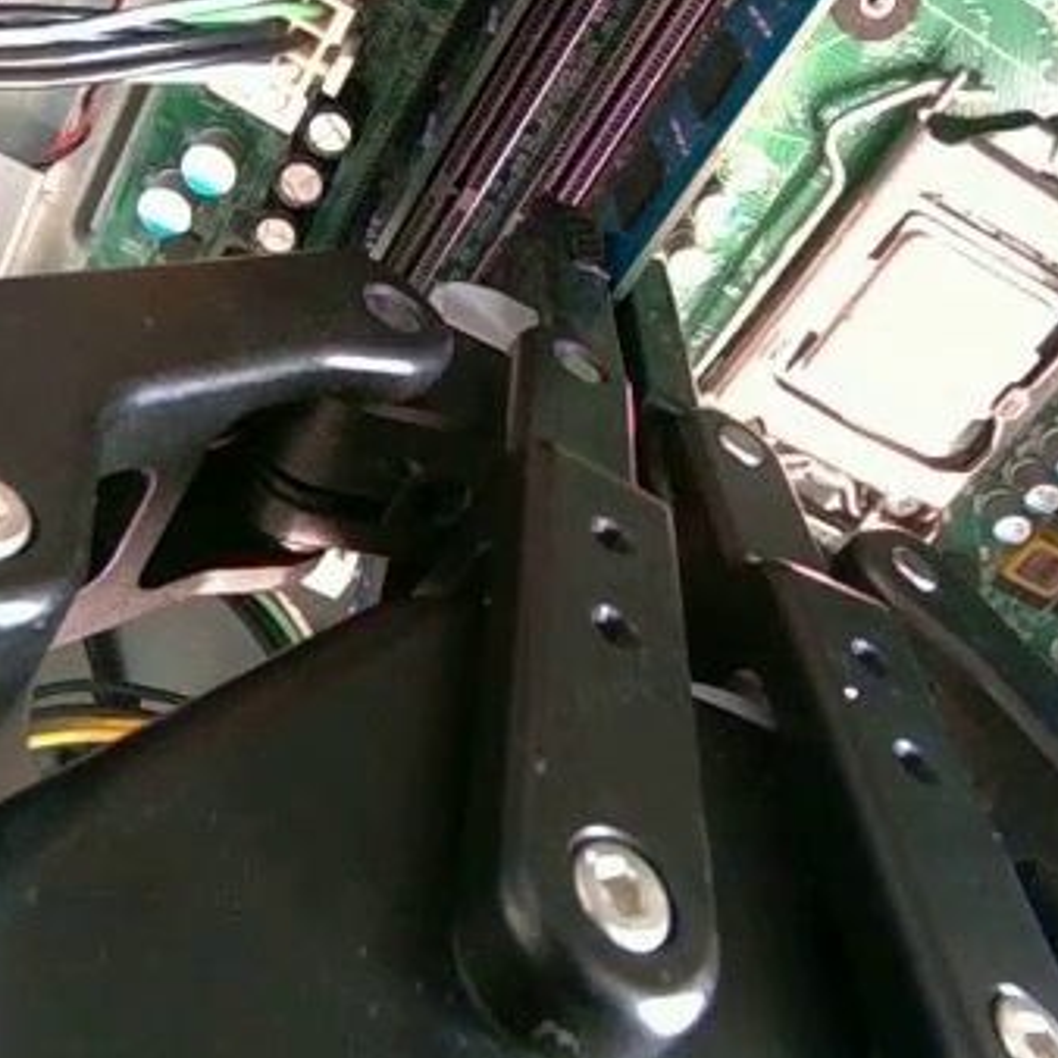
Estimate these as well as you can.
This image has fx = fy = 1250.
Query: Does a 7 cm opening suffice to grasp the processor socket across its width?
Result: yes
